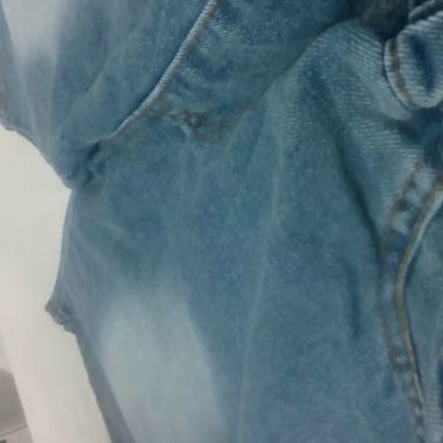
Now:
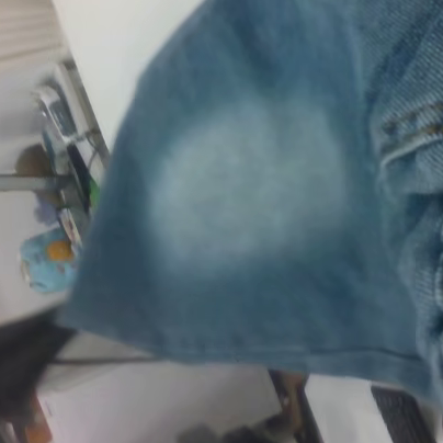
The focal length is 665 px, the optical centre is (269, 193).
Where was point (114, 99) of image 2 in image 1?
out of view
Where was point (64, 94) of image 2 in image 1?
out of view
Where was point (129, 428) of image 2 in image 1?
out of view
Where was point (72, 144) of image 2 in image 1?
out of view
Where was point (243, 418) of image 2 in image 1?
out of view
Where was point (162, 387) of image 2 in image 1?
out of view
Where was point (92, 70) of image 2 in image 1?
out of view
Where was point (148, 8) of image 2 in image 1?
[39, 212]
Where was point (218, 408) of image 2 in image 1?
out of view
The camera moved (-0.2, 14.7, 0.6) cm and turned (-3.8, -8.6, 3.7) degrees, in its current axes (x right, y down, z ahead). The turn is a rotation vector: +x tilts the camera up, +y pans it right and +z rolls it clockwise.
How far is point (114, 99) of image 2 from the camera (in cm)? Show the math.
Same point in image 1: out of view, so can't triangulate
Depth ≈ 79.0 cm
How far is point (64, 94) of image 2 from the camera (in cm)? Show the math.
Same point in image 1: out of view, so can't triangulate
Depth ≈ 186.4 cm
